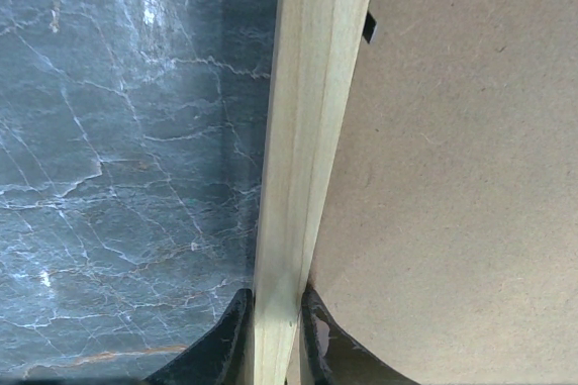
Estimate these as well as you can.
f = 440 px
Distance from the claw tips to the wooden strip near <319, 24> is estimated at 4 in.
